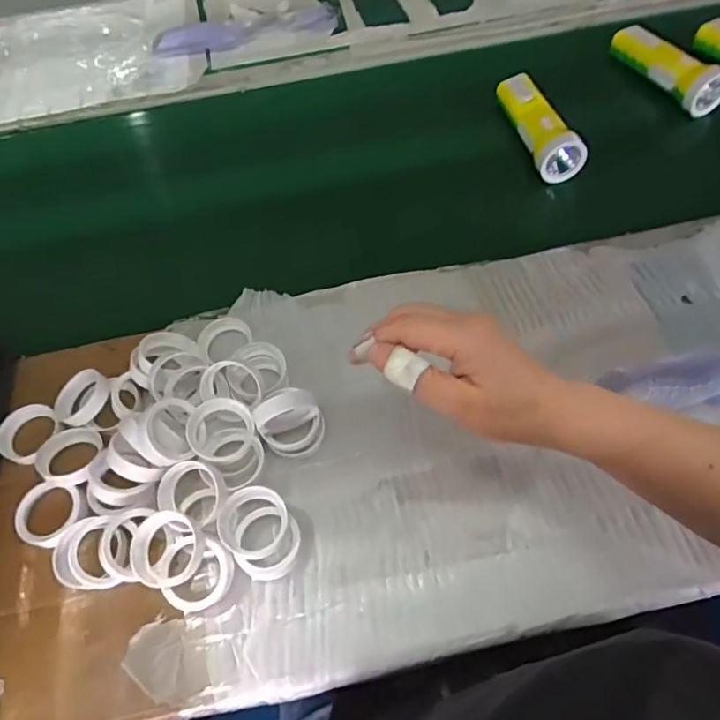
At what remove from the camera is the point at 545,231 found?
69.4 cm

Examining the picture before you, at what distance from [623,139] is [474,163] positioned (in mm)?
235

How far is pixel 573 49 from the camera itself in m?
0.780

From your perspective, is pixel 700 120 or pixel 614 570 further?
pixel 700 120

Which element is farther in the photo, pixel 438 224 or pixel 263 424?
pixel 438 224

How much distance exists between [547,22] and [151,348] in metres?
0.728

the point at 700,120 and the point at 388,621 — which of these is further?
the point at 700,120

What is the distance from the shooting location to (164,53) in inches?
32.87

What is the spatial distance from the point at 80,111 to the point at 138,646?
2.358 ft

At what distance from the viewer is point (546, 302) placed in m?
0.533

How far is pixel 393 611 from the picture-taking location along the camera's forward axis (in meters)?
0.397

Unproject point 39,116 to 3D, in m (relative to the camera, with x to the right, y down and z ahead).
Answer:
(-0.456, -0.347, 0.762)

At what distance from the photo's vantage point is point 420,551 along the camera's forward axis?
41.7 centimetres

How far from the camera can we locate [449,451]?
1.500 ft

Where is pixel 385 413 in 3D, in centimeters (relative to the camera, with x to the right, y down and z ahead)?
(2.2, 4.8, 47.9)

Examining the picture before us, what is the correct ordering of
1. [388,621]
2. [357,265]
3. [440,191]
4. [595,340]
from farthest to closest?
[357,265]
[440,191]
[595,340]
[388,621]

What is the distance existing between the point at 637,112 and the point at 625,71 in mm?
58

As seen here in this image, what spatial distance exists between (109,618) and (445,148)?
0.710m

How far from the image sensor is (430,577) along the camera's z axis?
407mm

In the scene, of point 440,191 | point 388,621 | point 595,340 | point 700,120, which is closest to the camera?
point 388,621

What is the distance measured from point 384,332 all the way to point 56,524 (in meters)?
0.323

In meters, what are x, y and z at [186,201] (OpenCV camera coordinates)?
(-0.332, -0.303, 1.027)

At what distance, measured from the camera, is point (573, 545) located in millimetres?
415
